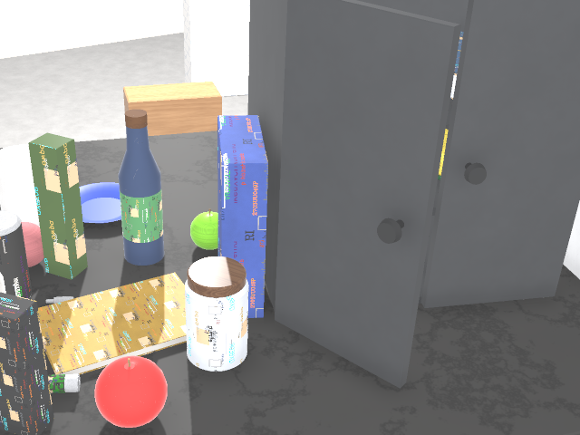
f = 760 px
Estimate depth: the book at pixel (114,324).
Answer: I'd say 99.4 cm.
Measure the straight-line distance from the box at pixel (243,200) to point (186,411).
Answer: My estimate is 26.1 cm.
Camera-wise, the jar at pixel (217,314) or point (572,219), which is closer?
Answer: The jar at pixel (217,314), it seems.
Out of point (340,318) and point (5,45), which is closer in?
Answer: That's point (340,318).
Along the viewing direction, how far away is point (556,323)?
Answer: Estimated at 105.8 cm.
